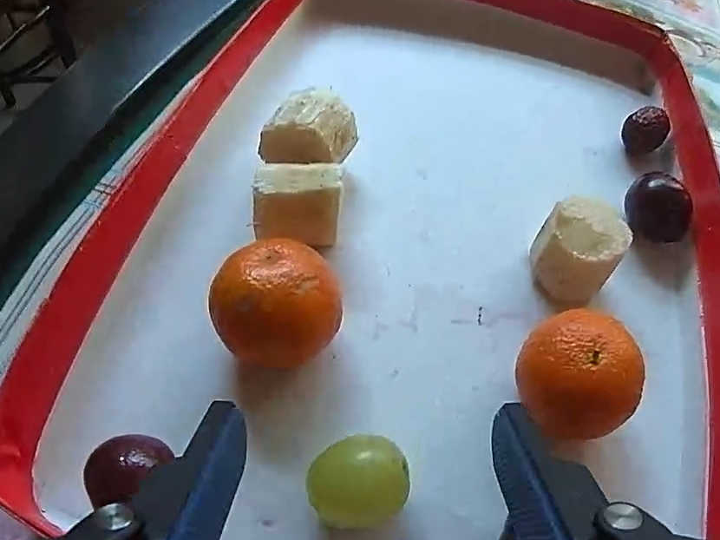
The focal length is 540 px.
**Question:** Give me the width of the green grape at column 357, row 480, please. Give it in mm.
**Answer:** 24

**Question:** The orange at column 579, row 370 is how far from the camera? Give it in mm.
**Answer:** 126

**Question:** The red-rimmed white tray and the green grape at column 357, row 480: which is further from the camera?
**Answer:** red-rimmed white tray

